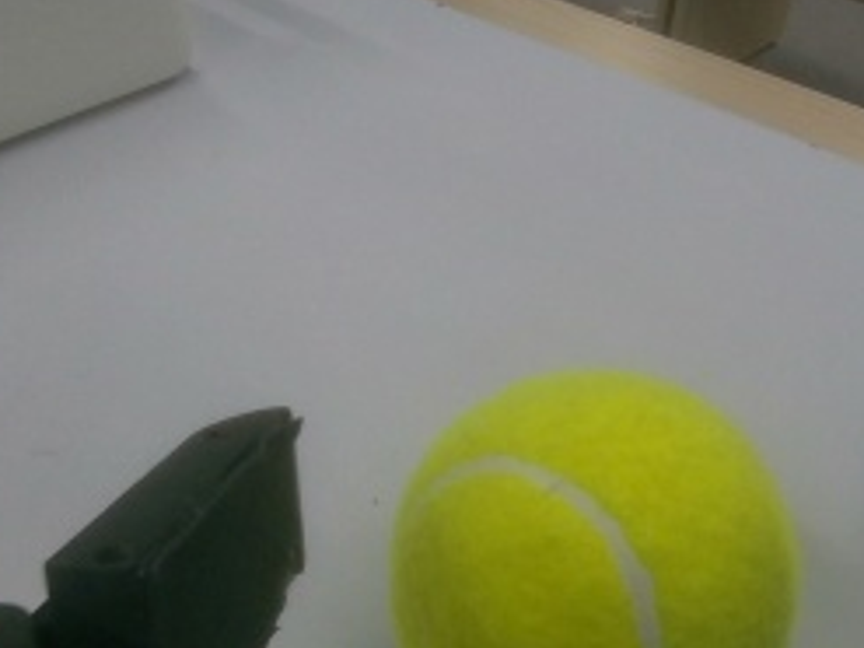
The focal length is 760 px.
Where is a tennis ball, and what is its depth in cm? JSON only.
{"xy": [592, 569], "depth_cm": 10.1}
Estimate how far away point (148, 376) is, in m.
0.199
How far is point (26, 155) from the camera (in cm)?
26.2
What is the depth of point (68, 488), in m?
0.174
